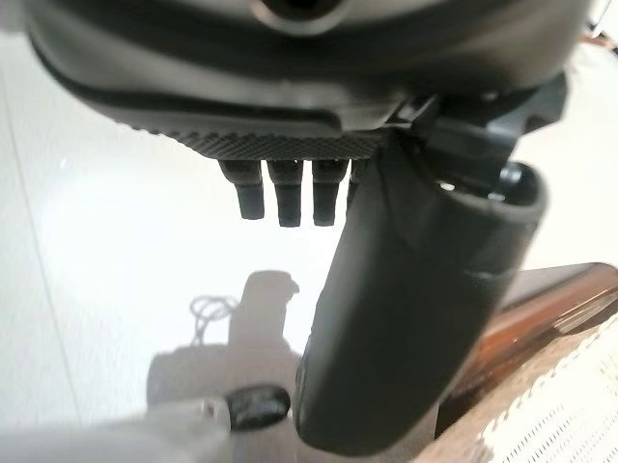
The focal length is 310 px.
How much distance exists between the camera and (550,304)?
0.347 metres
